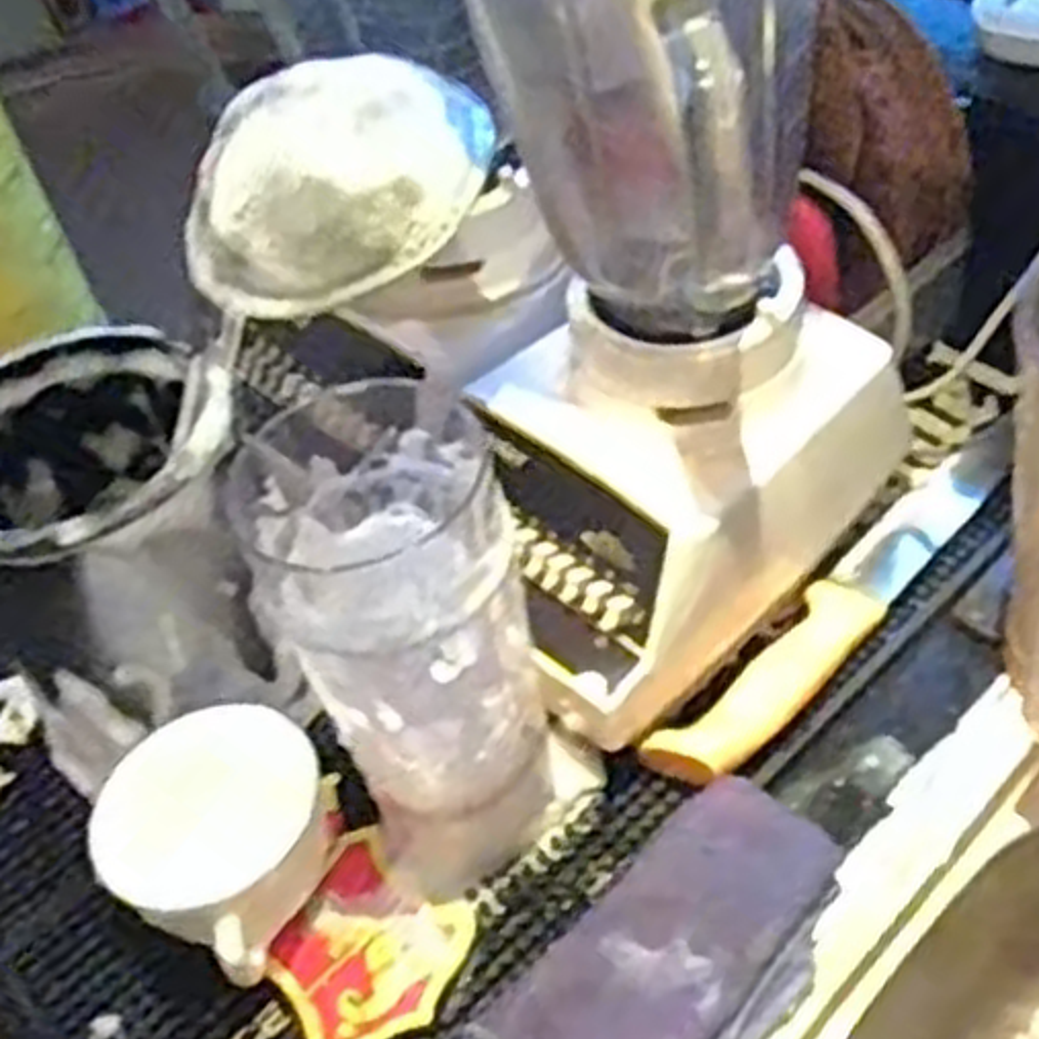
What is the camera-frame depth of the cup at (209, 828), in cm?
55.8
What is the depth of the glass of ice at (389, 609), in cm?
53.9
